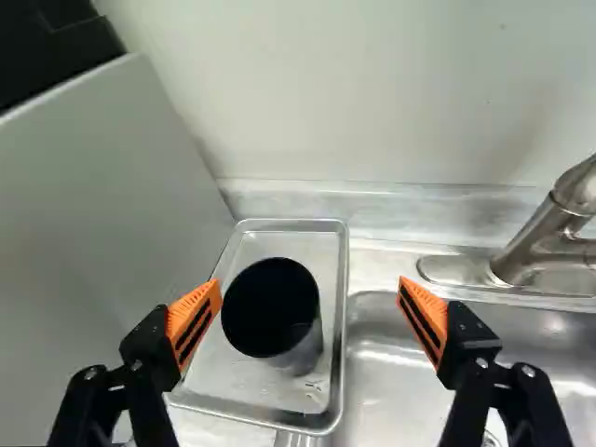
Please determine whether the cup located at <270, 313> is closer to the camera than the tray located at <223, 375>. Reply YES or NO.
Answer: YES
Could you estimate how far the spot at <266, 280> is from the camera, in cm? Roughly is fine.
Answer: Roughly 23 cm
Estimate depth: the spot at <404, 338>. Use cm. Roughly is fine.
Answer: Roughly 42 cm
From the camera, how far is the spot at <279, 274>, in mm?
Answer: Roughly 228 mm
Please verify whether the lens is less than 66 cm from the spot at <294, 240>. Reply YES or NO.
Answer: YES
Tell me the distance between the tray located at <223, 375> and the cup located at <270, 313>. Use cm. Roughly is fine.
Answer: Roughly 13 cm
